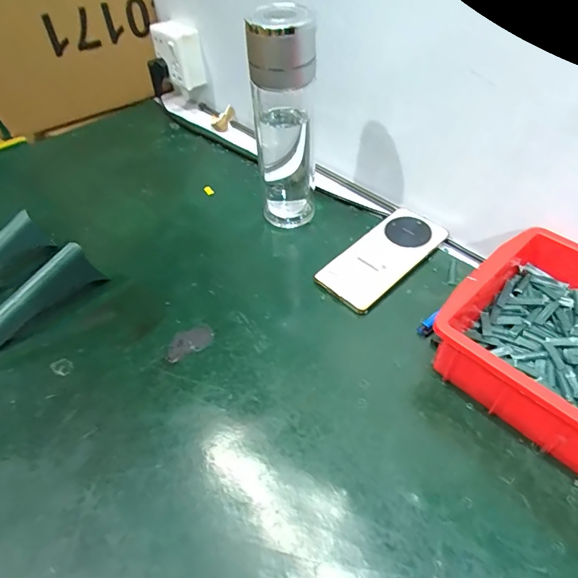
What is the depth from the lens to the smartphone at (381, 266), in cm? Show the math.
Edges: (338, 298), (426, 219)
Real size across the line of sight ≈ 14.0 cm
Apparent size = √((426 - 338)² + (298 - 219)²) = 118 px
Focal length ≈ 430 px
Depth = focal length · real size / apparent size = 430 · 14.0 / 118 = 51.0 cm
